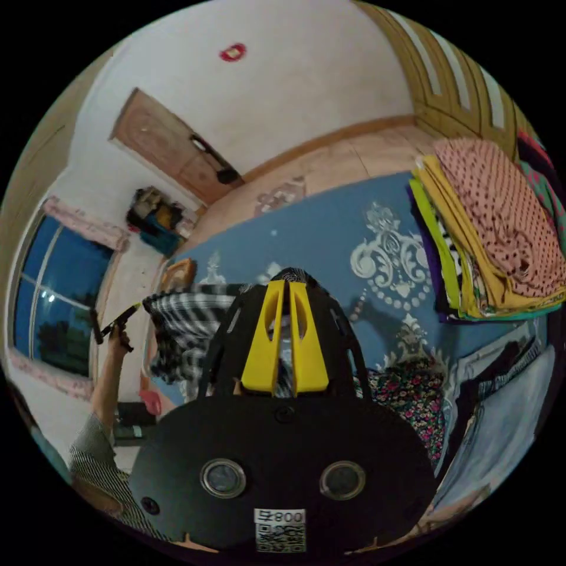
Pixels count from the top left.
How far back from the spot at (365,254) is the spot at (164,164) along the optical axis in millimeters? Use a full sentence.
Measured from the camera, the spot at (164,164) sits behind the spot at (365,254) by 1604 mm.

Looking at this photo, would you say the spot at (351,186) is nearer to the camera than the spot at (398,195)?
No.

How far away from the viewer does the spot at (260,260) sit in millimeters? Use a full sentence.
The scene depth at the spot at (260,260) is 800 mm.

How far into the scene is the spot at (321,166), counting from the camera in millimeters? Use a full sentence.
The spot at (321,166) lies at roughly 1824 mm from the camera.

For the log: distance between the spot at (351,186) and the spot at (365,254) in millimeters? Use a full sentence.
The actual distance between the spot at (351,186) and the spot at (365,254) is close to 362 mm.

Tell me the distance from the viewpoint to the spot at (309,217). I need it in millimeters. Use a full sentence.
Seen from the camera, the spot at (309,217) lies at a depth of 725 mm.

Next, the distance between the spot at (164,164) and the spot at (398,195). I need it in millimeters. Reply in plain English.
Straight-line distance, the spot at (164,164) to the spot at (398,195): 3862 mm.

